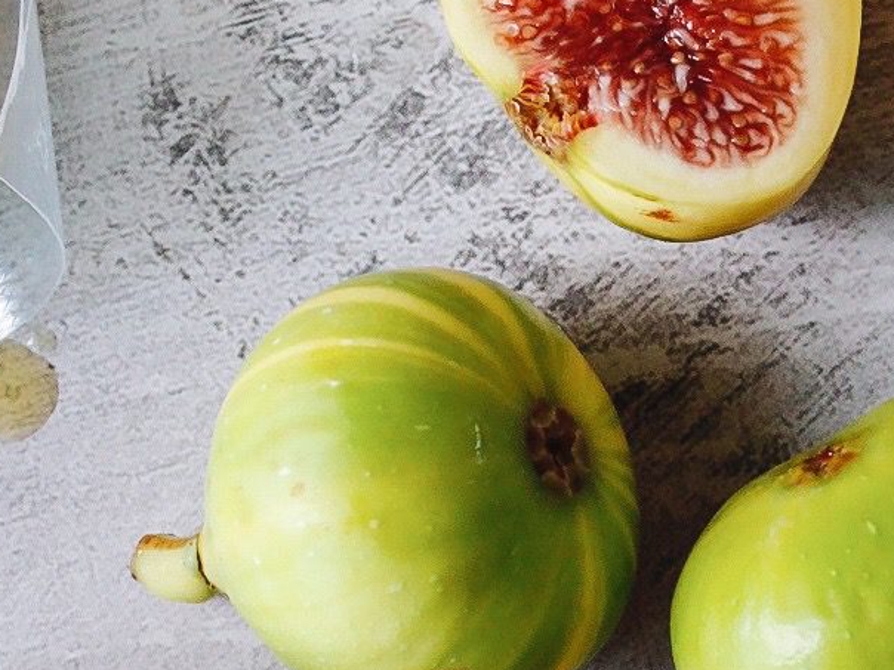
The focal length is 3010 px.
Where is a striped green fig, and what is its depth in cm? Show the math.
Pixel: (416, 500)
Edges: (212, 448), (632, 556)
Apparent size = √((632 - 212)² + (556 - 448)²) = 434 px
True size ≈ 4.0 cm
Distance from the camera = focal length × true size / apparent size = 3010 × 4.0 / 434 = 27.7 cm
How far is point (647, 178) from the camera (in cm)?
28.1
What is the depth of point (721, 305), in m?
0.31
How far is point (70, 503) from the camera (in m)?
0.31
